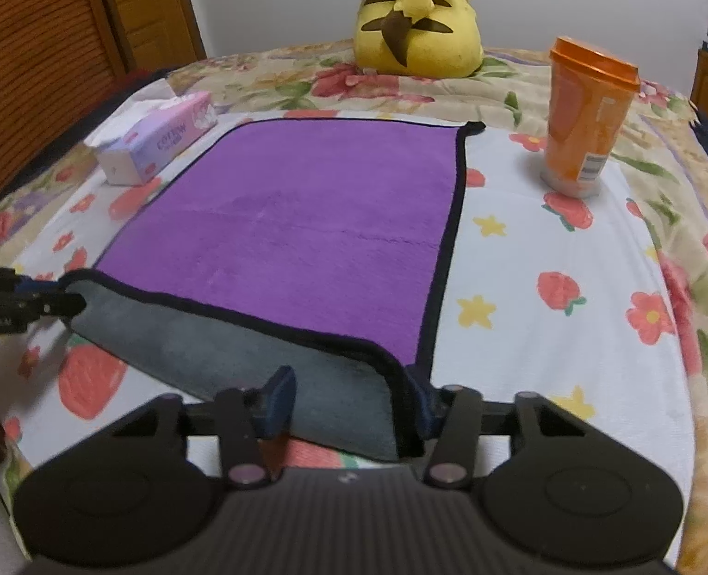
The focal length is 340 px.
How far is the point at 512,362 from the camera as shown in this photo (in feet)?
0.56

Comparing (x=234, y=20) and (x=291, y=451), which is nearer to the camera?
(x=291, y=451)

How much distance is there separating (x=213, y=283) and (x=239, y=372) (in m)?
0.09

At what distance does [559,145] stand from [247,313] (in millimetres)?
279

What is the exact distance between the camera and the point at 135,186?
34.5cm

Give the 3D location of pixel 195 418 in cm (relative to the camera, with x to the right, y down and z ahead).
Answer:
(-4.6, 3.8, 8.6)

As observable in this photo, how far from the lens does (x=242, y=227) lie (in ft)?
0.84

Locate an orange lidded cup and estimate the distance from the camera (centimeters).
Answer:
[584,119], 19.9 centimeters

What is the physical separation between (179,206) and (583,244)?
1.153 ft

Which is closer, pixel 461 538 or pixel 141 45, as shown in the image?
pixel 461 538

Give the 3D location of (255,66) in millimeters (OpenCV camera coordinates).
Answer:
(-242, -549, 697)

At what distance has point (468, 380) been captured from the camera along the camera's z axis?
0.17 metres

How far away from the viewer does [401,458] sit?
4.95 inches

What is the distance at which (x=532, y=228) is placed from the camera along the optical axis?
0.23 meters

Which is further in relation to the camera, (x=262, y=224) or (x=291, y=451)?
(x=262, y=224)

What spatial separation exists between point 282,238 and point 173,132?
10.31 inches

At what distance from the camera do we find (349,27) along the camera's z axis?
4.149 ft

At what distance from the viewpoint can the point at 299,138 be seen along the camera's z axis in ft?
1.14
